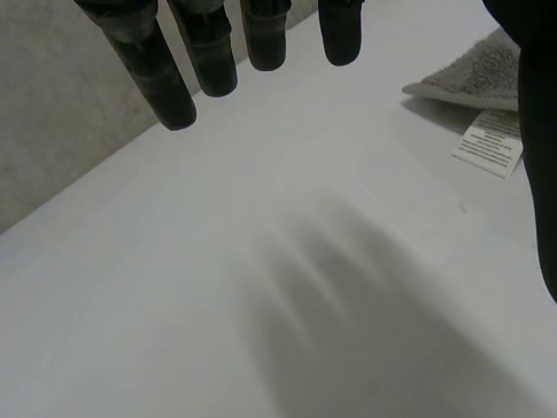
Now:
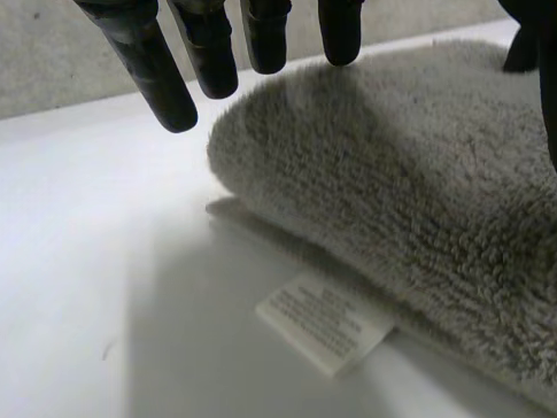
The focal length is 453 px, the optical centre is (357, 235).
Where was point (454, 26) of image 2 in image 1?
out of view
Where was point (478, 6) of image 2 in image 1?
out of view
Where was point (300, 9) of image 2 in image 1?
out of view
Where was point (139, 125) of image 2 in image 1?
[274, 95]
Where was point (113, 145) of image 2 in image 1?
[272, 116]
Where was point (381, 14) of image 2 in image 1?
out of view
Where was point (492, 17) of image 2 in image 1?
out of view
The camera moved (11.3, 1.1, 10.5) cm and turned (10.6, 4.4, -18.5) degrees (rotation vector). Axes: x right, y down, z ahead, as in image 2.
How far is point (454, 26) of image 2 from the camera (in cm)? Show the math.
Match in image 1: out of view, so can't triangulate
Depth ≈ 71.8 cm
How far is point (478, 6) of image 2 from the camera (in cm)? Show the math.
Match in image 1: out of view, so can't triangulate
Depth ≈ 72.0 cm
